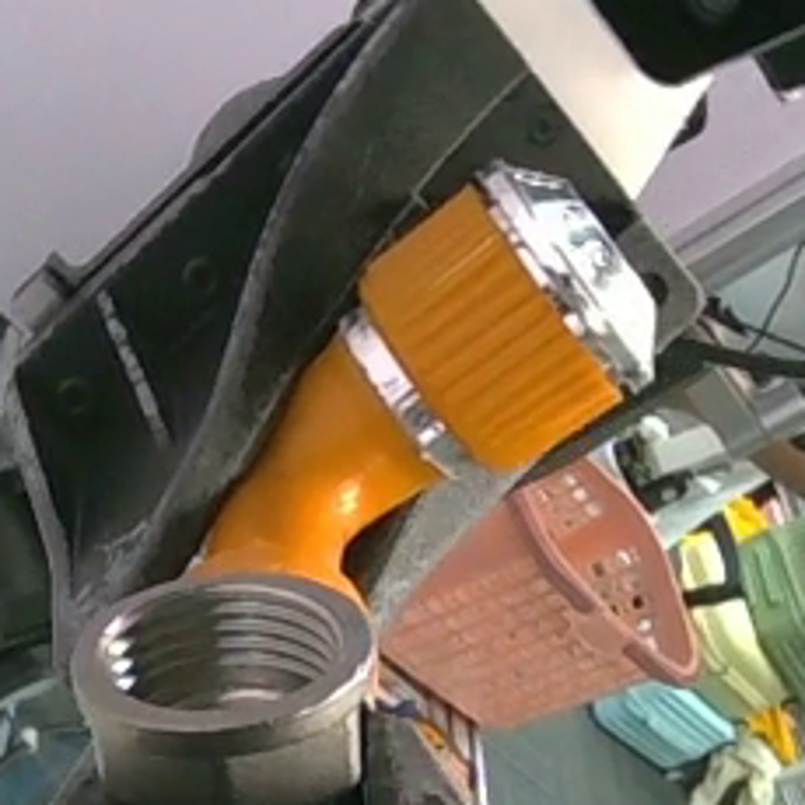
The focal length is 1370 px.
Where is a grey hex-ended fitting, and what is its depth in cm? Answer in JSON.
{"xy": [271, 750], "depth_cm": 10.6}
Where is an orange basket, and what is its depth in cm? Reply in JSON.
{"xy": [551, 610], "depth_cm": 97.1}
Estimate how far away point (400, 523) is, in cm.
20.2
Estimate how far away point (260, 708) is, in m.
0.11
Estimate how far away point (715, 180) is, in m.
0.77
